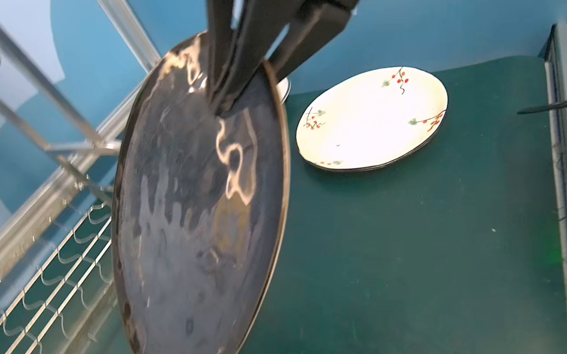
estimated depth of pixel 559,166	11.3in
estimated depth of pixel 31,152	19.6in
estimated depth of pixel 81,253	18.2in
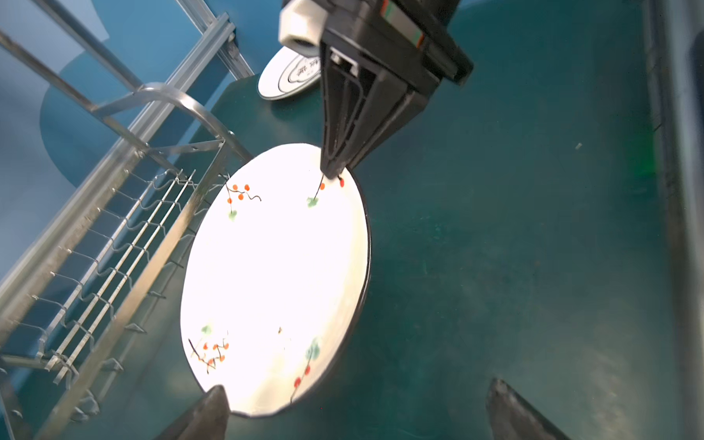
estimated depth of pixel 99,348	8.0in
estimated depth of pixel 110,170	17.4in
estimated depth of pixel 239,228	9.2in
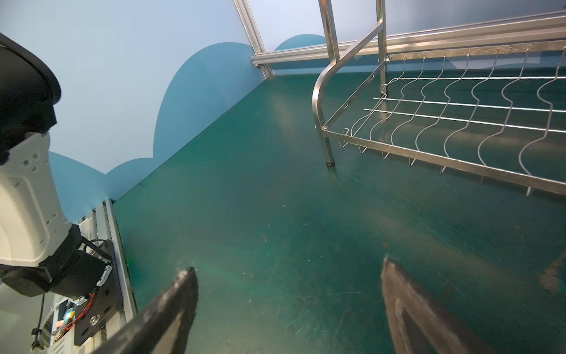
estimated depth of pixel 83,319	13.0in
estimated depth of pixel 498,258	8.2in
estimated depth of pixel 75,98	20.6in
